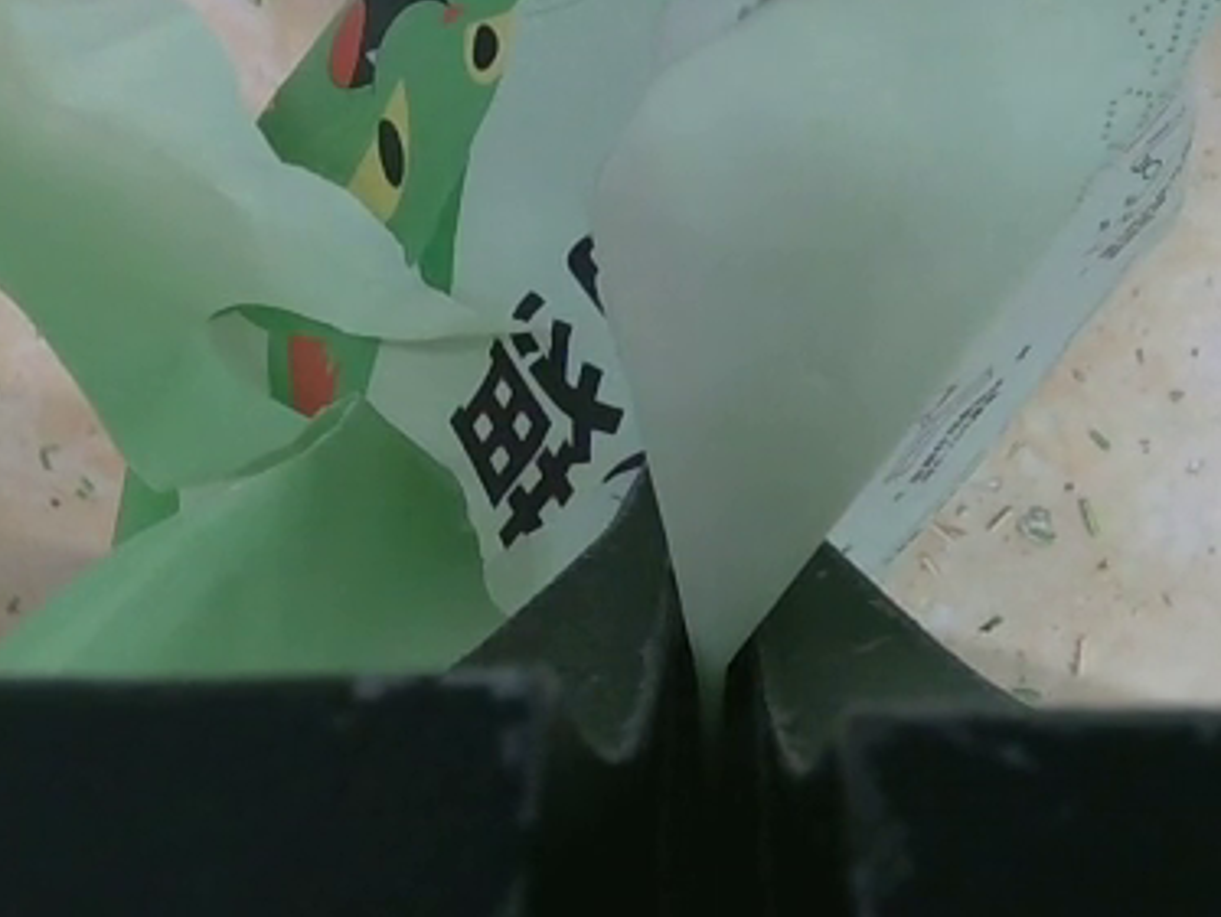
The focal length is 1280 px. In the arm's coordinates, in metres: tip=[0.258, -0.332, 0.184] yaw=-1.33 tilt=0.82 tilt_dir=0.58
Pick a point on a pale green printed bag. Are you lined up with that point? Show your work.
Pale green printed bag: pixel (896, 168)
Spot straight below the gripper: (969, 309)
Error right in the picture ≈ 0.033 m, ignoring height (the point only appears left of the landing spot because of the viewpoint)
Error up in the picture ≈ 0.034 m
Picture right, in the arm's axes = (cos(yaw), sin(yaw)) = (cos(-1.33), sin(-1.33)) = (0.238, -0.971)
Picture up, in the arm's axes = (-sin(yaw), cos(yaw)) = (0.971, 0.238)
Move = error right · picture right + error up · picture up = 0.033 · (0.238, -0.971) + 0.034 · (0.971, 0.238) = (0.041, -0.024) m
Goal = tip + move = (0.258, -0.332) + (0.041, -0.024) = (0.299, -0.356) m
Length of the move = √(0.041² + (-0.024)²) = 0.048 m
Lined up (within 0.02 m)? 0.048 ≥ 0.02, so no
